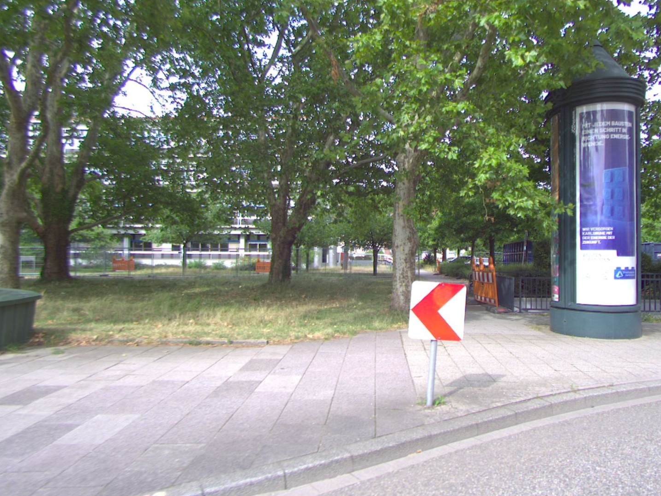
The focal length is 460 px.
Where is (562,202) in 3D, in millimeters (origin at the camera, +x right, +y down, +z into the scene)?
(3959, -749, 7599)

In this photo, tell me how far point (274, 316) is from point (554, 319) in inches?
216

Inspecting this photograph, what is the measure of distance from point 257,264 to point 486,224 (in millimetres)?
20441

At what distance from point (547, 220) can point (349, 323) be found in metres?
3.86

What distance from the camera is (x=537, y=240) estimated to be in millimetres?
17963

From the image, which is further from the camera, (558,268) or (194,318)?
(194,318)

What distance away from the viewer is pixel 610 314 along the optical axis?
758 cm

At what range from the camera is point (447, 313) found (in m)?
10.9

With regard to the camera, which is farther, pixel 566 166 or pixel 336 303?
pixel 336 303

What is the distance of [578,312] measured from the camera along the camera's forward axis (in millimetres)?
7897

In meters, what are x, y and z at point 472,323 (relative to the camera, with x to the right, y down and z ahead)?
(2.85, 1.46, 9.02)

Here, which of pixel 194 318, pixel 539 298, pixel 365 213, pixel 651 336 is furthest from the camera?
pixel 365 213

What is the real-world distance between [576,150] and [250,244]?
6356 centimetres

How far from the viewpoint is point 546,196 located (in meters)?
7.24

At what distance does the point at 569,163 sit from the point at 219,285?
16.3 metres

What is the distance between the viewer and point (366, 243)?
34.1 meters

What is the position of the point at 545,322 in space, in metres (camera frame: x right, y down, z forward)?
(4.47, 1.48, 9.26)

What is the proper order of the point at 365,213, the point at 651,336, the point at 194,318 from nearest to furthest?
the point at 651,336 < the point at 194,318 < the point at 365,213

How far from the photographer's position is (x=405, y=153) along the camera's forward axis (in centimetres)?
1052

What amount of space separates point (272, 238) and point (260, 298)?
4172 mm

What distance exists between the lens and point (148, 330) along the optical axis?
7.53 metres

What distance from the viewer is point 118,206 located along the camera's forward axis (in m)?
24.6

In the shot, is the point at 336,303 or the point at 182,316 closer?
the point at 182,316
